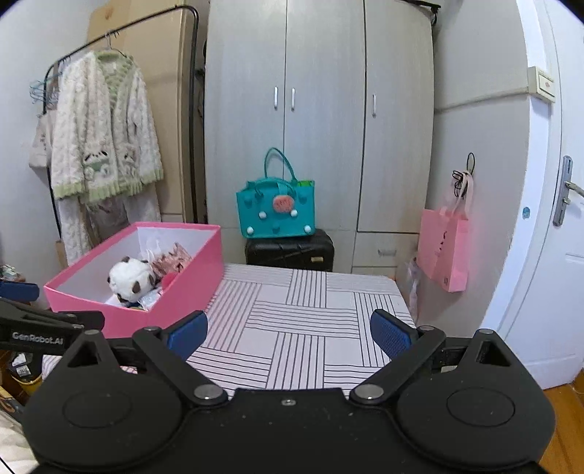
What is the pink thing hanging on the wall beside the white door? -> A pink bag
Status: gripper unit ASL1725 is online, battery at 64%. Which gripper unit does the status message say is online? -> The unit online is ASL1725.
Which of these is closer to the viewer: the black suitcase at pixel (289, 251) or the point at pixel (310, 317)? -> The point at pixel (310, 317).
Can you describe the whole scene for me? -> A room has tall grey wardrobes at the back and a striped covering in the middle of the floor. Light-coloured clothes hang from a dark rack on the left near an open pink box, and a pink bag hangs by a white door on the right. Dark gripper parts fill the bottom of the view.
From where this photo was taken, how far away is the plush at pixel (130, 279)? -> 386 millimetres.
Estimate how far from the lens the teal handbag at pixel (276, 208) is. -> 1013 millimetres.
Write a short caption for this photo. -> A pink box of soft toys and a teal handbag sit in a room with tall grey wardrobes and a striped floor covering.
Report the depth value at the pink bag at pixel (443, 244). -> 920 millimetres.
